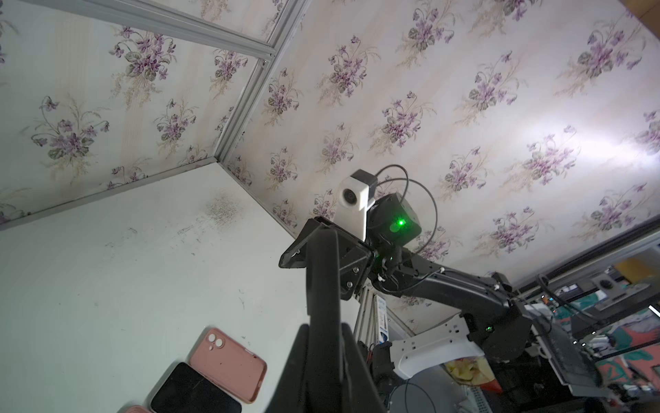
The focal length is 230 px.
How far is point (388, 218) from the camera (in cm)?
37.5
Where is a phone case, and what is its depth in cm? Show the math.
Location: (223, 360)
Edges: (198, 344), (260, 386)
Size in pixels = √((260 − 198)² + (386 − 344)²) = 75 px
True size ≈ 15.2 cm
Distance from the camera = focal length × true size ÷ size in pixels = 230 × 15.2 ÷ 75 = 46.6 cm
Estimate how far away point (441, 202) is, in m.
0.734
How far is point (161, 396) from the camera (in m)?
0.382
